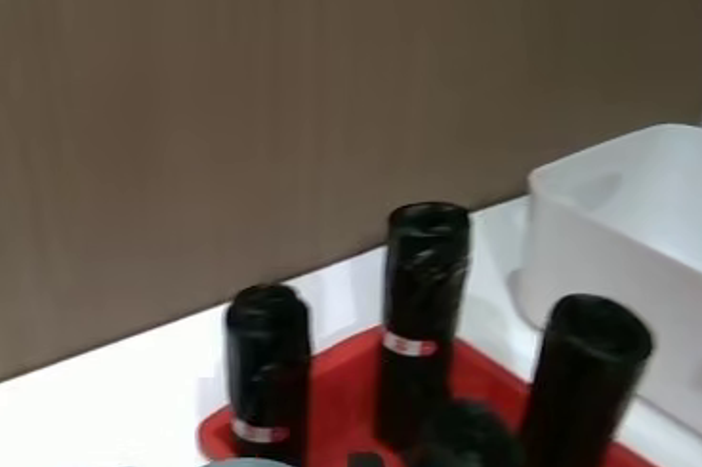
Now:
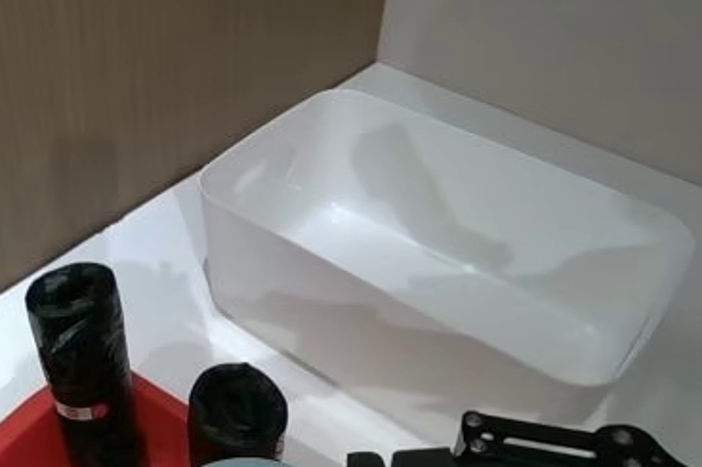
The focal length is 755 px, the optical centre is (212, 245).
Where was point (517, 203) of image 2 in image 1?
out of view
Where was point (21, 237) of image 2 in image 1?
[339, 219]
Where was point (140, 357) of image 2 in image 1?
hidden
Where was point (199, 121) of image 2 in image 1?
[515, 148]
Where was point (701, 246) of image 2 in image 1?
out of view
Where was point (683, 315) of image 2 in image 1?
out of view
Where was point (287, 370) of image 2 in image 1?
hidden
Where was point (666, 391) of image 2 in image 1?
out of view
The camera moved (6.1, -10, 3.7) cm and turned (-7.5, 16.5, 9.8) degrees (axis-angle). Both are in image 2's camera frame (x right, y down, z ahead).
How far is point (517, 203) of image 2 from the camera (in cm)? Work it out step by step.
Match in image 1: out of view, so can't triangulate
Depth by eye ≈ 57.5 cm
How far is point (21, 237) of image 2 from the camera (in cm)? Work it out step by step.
Match in image 1: (339, 219)
Lens distortion: small
Corrected for the turn = (339, 219) rotated by (7.5, -16.5, -9.8) degrees = (106, 116)
Parallax in y = 116 − 237 = -121 px
Pixels from centre = 116 − 245 = -129 px
Depth = (focal length × move down − pixels from centre × move ahead) ÷ parallax = (755 × (-10) − (-129) × 3.7) ÷ (-121) = (-7550 − (-477.3)) ÷ (-121) = -7072.7 ÷ (-121) = 58.5 cm
